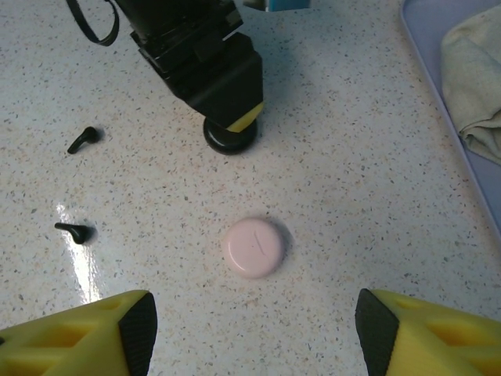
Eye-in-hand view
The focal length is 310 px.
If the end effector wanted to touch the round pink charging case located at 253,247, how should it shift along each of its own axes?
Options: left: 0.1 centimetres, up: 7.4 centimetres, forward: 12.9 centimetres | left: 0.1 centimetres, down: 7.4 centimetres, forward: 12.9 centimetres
left: 0.1 centimetres, down: 7.4 centimetres, forward: 12.9 centimetres
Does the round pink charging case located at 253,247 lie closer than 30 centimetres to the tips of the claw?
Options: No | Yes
Yes
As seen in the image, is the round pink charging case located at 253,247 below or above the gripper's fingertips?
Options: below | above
above
